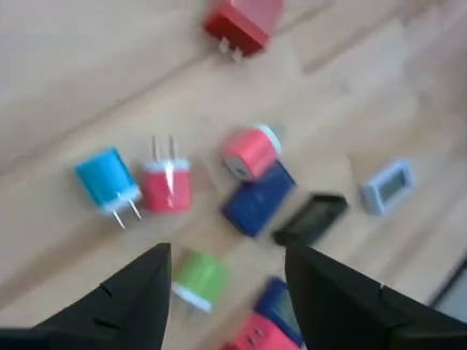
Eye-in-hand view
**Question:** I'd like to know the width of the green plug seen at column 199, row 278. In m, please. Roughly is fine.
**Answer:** 0.04m

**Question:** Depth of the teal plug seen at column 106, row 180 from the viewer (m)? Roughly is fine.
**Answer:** 0.20m

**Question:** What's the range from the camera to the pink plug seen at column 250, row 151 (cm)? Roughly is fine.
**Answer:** 25cm

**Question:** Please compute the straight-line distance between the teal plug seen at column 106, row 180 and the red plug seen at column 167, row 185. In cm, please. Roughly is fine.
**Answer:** 4cm

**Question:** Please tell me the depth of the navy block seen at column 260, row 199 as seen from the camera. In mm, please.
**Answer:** 267mm

